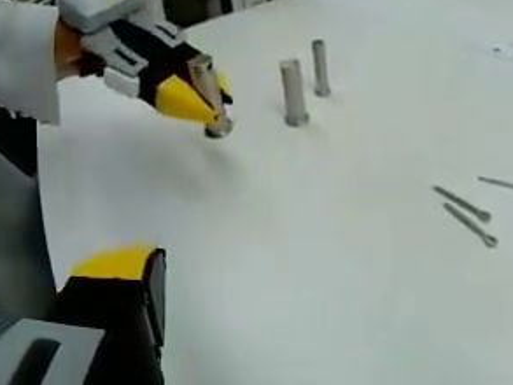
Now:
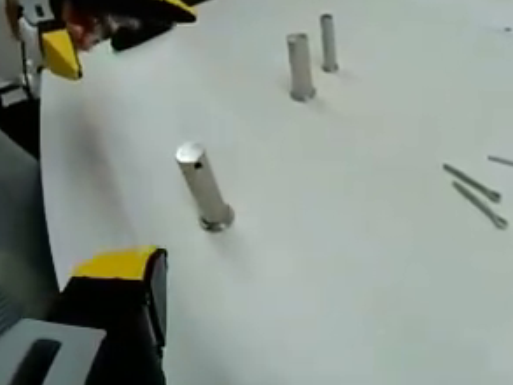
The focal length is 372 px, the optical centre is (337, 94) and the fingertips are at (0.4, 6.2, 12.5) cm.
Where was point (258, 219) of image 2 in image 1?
[253, 240]
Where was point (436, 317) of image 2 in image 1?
[430, 333]
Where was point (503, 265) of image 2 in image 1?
[495, 281]
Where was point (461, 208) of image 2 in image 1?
[452, 228]
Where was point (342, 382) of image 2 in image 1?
out of view
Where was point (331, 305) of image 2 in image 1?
[326, 321]
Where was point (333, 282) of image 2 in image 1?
[328, 300]
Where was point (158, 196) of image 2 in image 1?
[155, 216]
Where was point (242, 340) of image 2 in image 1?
[240, 352]
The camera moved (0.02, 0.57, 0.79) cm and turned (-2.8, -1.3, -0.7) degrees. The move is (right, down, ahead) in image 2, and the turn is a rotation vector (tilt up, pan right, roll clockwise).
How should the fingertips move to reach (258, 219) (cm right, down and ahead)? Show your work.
In image 1: (253, 240)
Lens distortion: too large to triangulate
Depth ≈ 24.3 cm
Right of the camera ≈ -5.5 cm
Down from the camera ≈ 8.7 cm
From the fingertips = (right, down, depth) − fingertips = (-5.5, 8.7, 24.3) − (0.4, 6.2, 12.5) = (-5.9, 2.5, 11.8) cm
Between the fingers? no
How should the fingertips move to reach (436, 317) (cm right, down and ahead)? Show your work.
In image 1: (430, 333)
Lens distortion: too large to triangulate
Depth ≈ 17.5 cm
Right of the camera ≈ 5.5 cm
Down from the camera ≈ 12.5 cm
From the fingertips = (right, down, depth) − fingertips = (5.5, 12.5, 17.5) − (0.4, 6.2, 12.5) = (5.1, 6.3, 5.0) cm
Between the fingers? no
